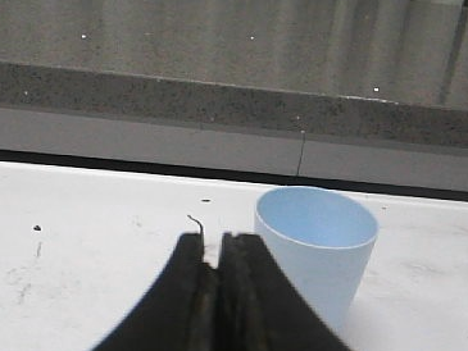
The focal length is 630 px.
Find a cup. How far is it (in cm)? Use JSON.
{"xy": [318, 233], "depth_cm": 42.1}
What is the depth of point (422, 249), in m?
0.527
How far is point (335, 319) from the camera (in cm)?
38.5
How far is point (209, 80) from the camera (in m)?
0.574
